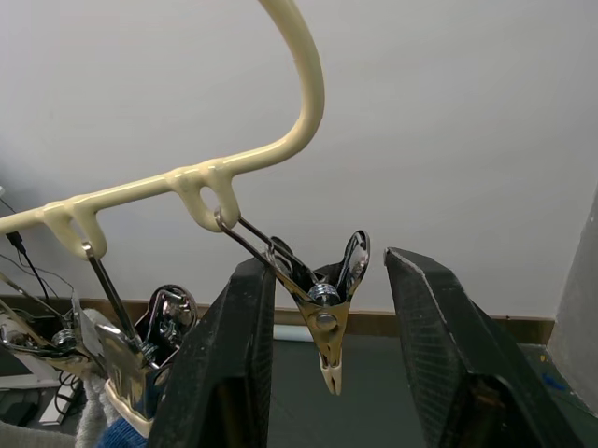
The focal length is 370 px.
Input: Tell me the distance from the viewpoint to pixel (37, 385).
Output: 101.9 cm
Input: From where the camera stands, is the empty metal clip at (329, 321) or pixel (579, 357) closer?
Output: the empty metal clip at (329, 321)
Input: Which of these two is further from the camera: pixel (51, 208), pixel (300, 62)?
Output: pixel (51, 208)
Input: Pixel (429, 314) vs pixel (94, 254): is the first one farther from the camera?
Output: no
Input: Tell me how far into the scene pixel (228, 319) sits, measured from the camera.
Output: 7.0 cm
